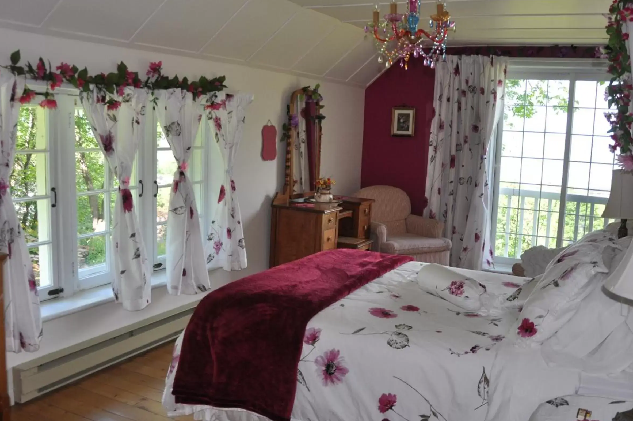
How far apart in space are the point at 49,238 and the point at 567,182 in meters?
4.72

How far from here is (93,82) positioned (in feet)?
11.3

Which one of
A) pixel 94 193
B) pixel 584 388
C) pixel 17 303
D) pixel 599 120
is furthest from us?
pixel 599 120

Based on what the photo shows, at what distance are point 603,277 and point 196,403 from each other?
193 cm

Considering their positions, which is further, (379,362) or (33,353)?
(33,353)

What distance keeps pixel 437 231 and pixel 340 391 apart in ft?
11.6

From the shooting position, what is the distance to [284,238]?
5248mm

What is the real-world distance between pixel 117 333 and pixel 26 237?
83 centimetres

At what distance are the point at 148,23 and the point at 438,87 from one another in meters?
3.39

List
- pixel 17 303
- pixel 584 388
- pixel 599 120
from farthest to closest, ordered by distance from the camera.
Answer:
pixel 599 120 → pixel 17 303 → pixel 584 388

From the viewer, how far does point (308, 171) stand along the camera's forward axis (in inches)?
222

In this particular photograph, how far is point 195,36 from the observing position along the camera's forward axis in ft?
13.1

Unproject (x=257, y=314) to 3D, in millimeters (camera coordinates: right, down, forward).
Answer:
(-280, 493, 2869)

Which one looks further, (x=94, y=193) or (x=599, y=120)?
(x=599, y=120)

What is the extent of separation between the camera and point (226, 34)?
4.17 meters

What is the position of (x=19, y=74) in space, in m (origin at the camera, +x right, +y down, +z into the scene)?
(-1.52, -0.70, 3.05)

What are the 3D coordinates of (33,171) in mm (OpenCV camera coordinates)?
(-1604, -223, 3387)

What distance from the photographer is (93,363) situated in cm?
364

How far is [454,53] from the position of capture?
609cm

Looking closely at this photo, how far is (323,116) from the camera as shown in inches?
219

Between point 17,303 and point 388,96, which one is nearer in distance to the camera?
point 17,303

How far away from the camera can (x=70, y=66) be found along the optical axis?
3311 mm

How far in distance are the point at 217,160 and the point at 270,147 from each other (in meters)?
0.63
